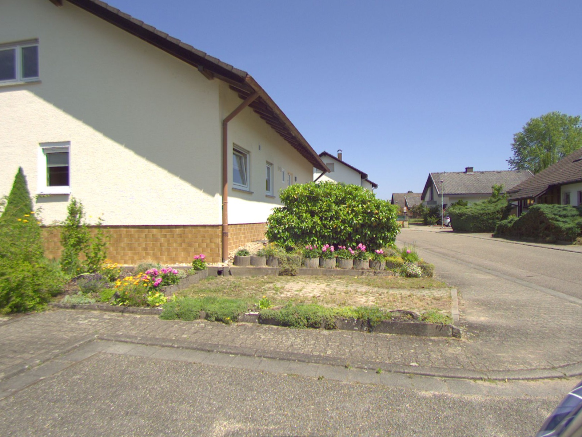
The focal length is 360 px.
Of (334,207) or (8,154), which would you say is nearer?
(334,207)

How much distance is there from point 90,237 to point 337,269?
17.7ft

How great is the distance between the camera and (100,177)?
9012 millimetres

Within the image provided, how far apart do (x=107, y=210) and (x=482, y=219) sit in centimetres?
2761

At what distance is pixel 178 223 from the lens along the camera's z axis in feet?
28.1

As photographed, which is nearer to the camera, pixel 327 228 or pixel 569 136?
pixel 327 228

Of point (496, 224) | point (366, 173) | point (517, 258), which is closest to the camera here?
point (517, 258)

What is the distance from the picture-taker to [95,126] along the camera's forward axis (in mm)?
9015

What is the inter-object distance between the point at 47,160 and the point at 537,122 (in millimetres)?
74962

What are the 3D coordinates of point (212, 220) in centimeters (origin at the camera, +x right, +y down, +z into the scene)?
(-181, 4, 833)

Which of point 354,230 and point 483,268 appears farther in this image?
point 483,268

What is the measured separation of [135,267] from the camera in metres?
7.77

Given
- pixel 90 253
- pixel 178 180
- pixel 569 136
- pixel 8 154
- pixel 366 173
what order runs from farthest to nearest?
pixel 569 136
pixel 366 173
pixel 8 154
pixel 178 180
pixel 90 253

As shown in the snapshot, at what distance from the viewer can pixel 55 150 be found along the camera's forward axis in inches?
368

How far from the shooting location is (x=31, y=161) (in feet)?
30.9

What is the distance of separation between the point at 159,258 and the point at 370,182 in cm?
4495

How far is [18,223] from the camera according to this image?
21.0ft

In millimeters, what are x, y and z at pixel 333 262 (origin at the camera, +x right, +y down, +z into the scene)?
(964, 949, 8225)

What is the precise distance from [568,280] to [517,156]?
7197 centimetres

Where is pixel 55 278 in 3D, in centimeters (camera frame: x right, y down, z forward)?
(-379, 92, 580)

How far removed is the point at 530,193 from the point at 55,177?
1099 inches

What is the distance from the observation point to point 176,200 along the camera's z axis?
8.54m

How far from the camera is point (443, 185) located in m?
46.8
